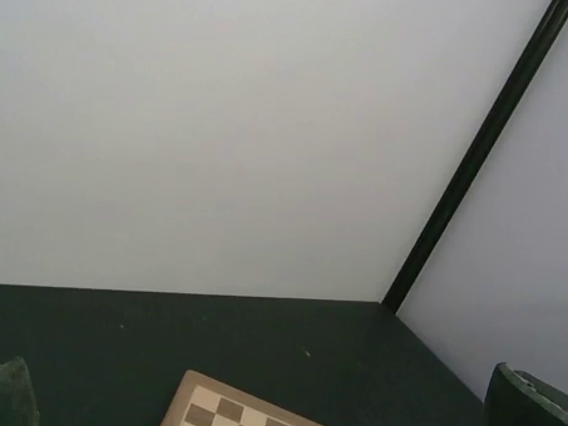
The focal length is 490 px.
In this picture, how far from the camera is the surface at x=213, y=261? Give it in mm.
approx. 837mm
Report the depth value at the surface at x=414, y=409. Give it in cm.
approx. 76.1cm
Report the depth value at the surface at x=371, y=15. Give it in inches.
approx. 29.4in
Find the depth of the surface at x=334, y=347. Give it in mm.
approx. 830mm
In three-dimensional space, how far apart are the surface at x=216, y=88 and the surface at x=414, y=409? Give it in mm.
approx. 566mm
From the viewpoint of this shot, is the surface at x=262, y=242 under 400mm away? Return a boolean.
false
